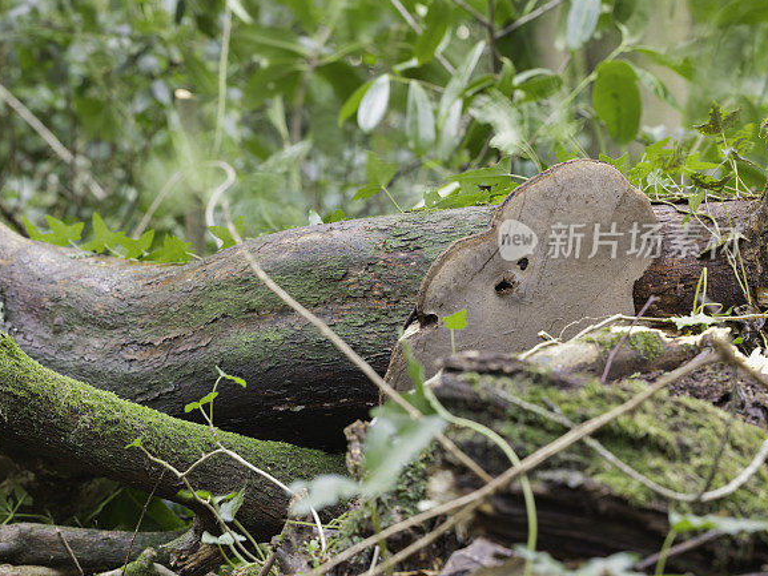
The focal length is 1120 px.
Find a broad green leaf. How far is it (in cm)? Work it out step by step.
Pixel: (618, 100)
Opposite edges: (611, 60), (624, 143)
Apparent size = √((624 − 611)² + (143 − 60)²) = 84 px
True size ≈ 12.0 cm
Distance = focal length × true size ÷ apparent size = 1120 × 12.0 ÷ 84 = 160.0 cm
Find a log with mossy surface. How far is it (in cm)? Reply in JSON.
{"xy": [242, 313], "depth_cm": 124.9}
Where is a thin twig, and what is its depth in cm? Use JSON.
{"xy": [224, 28], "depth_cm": 199.0}
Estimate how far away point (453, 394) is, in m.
0.870
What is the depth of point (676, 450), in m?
0.878
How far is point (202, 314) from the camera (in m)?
1.265
